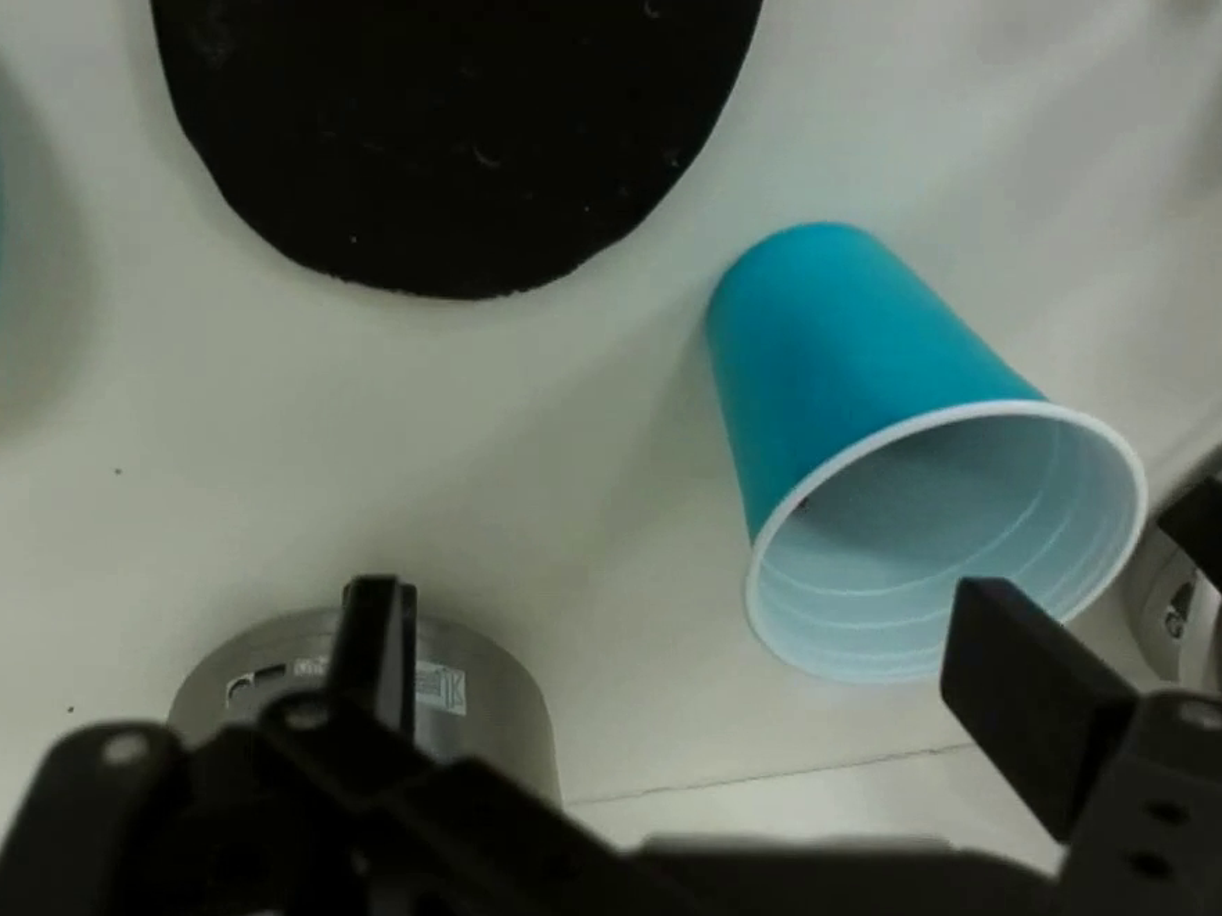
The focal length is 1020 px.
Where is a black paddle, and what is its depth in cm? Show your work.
Location: (457, 151)
Endpoints: (196, 150), (700, 150)
Size in the image = 700 − 196 = 504 px
Real size ≈ 14.2 cm
Depth = focal length × real size ÷ size in the image = 1020 × 14.2 ÷ 504 = 28.7 cm
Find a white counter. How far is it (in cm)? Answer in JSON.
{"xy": [208, 473], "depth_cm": 37.3}
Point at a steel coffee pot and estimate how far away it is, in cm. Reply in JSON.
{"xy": [493, 708], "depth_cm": 39.1}
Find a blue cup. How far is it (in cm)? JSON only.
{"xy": [859, 394], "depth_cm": 23.7}
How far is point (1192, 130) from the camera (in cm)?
29.7
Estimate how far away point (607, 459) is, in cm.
37.4
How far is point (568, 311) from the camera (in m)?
0.331
